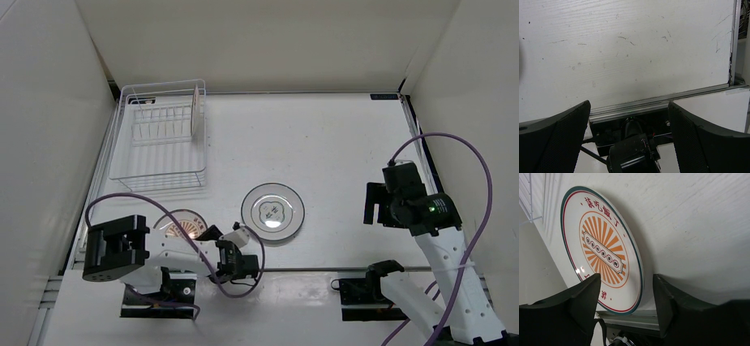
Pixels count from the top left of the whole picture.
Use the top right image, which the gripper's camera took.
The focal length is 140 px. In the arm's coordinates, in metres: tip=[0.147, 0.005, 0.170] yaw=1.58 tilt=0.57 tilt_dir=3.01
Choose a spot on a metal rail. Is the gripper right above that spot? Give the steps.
Metal rail: pixel (663, 99)
Going straight down, the gripper lands at: (624, 72)
Error right in the image ≈ 0.090 m
Error up in the image ≈ -0.067 m
Image right, in the arm's axes = (cos(yaw), sin(yaw)) = (cos(1.58), sin(1.58)) = (-0.009, 1.000)
Image up, in the arm's axes = (-sin(yaw), cos(yaw)) = (-1.000, -0.009)
Move = error right × image right + error up × image up = 0.090 × (-0.009, 1.000) + (-0.067) × (-1.000, -0.009) = (0.066, 0.091) m
Goal = tip + move = (0.147, 0.005) + (0.066, 0.091) = (0.213, 0.096) m
Length of the move = √(0.066² + 0.091²) = 0.112 m
Lined up (within 0.02 m)? 0.112 ≥ 0.02, so no
